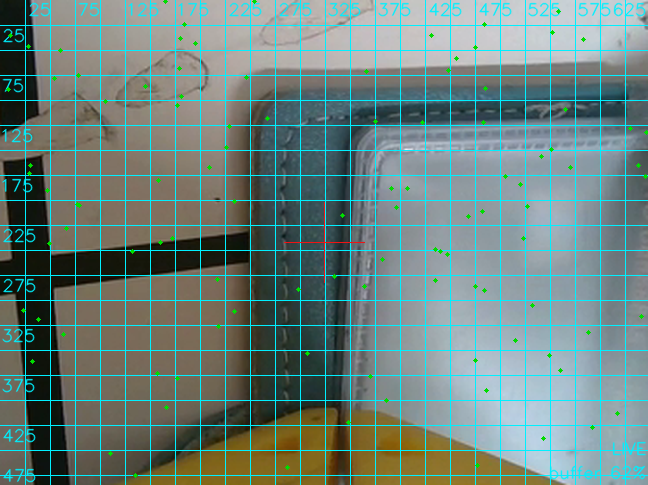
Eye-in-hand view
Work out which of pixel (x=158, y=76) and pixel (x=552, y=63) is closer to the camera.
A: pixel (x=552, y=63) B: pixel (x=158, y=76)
B

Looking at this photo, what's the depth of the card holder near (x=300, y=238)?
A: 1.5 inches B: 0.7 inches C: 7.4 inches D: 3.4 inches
D

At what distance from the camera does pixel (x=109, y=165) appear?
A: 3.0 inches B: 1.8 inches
A

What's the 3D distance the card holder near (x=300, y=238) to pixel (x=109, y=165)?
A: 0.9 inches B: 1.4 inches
A

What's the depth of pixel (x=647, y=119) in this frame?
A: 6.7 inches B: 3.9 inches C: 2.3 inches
B

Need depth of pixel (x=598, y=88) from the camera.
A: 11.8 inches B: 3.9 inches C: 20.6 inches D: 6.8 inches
B

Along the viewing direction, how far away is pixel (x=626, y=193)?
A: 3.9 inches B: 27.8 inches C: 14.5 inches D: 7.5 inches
A

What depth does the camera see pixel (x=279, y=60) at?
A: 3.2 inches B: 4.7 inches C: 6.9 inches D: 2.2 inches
A

